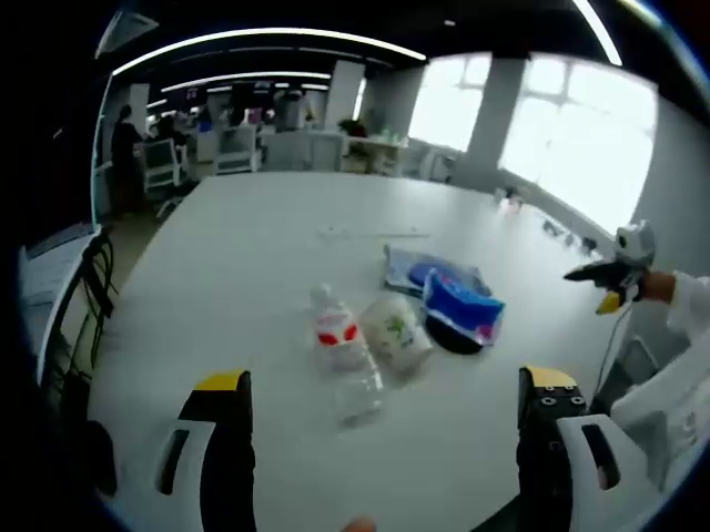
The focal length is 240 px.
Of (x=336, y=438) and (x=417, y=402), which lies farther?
(x=417, y=402)

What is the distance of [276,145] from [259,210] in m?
0.789

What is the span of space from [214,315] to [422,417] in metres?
0.312

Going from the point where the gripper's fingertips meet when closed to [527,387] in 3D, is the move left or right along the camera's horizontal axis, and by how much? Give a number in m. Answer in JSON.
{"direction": "right", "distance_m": 0.067}

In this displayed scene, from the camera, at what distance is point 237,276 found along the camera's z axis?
13.95 inches

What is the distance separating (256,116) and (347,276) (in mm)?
3158

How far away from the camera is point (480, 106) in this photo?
234.9 cm

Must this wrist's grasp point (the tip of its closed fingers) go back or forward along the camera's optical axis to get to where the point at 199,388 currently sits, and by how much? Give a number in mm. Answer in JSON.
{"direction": "back", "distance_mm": 54}

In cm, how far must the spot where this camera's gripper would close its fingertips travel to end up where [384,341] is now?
15.7

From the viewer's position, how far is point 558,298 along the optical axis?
510 millimetres

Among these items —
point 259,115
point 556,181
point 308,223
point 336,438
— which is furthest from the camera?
point 259,115

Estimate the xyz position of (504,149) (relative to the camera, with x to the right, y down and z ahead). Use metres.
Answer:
(1.515, -1.485, 2.247)

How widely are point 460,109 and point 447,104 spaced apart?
0.337 m

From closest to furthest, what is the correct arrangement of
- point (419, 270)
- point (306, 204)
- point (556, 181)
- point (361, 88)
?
1. point (419, 270)
2. point (306, 204)
3. point (556, 181)
4. point (361, 88)

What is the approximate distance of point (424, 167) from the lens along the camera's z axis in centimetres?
279.0

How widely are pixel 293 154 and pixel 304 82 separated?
4716 mm

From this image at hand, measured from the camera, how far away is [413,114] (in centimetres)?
365.9

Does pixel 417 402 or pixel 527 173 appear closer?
pixel 417 402

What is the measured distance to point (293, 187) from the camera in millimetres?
751

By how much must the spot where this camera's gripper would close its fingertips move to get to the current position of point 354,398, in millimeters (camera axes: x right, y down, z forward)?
(-24, 92, 115)

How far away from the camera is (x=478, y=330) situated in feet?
1.066

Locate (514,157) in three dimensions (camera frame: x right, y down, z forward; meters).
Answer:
(1.586, -1.338, 2.171)

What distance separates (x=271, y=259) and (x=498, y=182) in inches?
110.94

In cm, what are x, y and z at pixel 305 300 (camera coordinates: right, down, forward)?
(-11.1, 4.3, 34.9)

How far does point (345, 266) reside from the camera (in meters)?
0.439

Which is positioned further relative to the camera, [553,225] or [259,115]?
[259,115]

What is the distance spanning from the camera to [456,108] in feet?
9.077
